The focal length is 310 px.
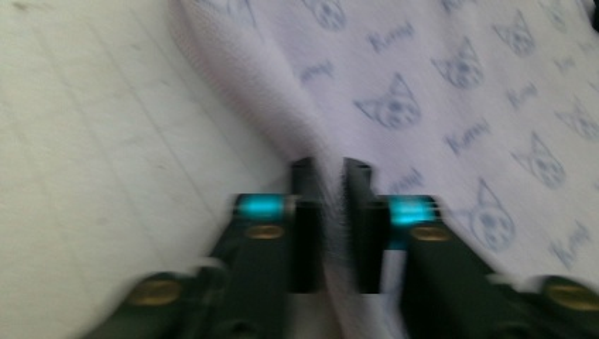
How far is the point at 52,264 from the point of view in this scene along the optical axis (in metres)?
0.086

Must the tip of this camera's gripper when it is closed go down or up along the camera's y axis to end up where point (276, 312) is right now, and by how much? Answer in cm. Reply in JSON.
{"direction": "down", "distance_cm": 1.6}

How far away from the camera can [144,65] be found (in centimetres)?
13.1

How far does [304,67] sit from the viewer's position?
0.430 ft

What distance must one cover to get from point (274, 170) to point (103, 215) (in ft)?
0.184

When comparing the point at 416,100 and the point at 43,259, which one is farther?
the point at 416,100

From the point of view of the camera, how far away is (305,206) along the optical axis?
7.5 centimetres

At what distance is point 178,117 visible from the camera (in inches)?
4.74

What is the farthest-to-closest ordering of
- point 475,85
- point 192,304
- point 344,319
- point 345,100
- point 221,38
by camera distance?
point 475,85
point 345,100
point 221,38
point 344,319
point 192,304

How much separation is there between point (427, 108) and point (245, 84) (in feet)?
0.291

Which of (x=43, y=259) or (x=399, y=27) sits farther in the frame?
(x=399, y=27)

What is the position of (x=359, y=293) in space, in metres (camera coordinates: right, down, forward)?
(0.016, 0.033, 0.081)

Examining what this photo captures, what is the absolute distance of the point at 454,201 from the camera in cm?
11.7

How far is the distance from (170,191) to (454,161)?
0.114 m

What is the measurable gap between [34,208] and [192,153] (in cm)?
5.0

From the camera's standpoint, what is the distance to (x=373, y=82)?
144mm

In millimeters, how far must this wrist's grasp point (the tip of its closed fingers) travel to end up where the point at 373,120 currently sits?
38

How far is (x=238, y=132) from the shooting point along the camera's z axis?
0.384 ft

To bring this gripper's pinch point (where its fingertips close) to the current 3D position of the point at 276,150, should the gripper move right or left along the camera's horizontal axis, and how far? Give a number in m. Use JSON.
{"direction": "left", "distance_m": 0.018}

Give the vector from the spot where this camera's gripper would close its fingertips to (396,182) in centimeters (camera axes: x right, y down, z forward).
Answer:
(2.5, -0.1, 0.0)

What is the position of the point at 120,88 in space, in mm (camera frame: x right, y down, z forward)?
(-71, -32, 122)

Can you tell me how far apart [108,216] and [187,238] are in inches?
1.00

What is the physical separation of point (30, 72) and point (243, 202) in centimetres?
10.8

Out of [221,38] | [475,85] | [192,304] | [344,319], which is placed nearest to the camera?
[192,304]

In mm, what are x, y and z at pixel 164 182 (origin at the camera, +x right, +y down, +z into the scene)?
(-46, 5, 105)

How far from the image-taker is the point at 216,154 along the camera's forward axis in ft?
0.379

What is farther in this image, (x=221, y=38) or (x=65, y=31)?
(x=65, y=31)
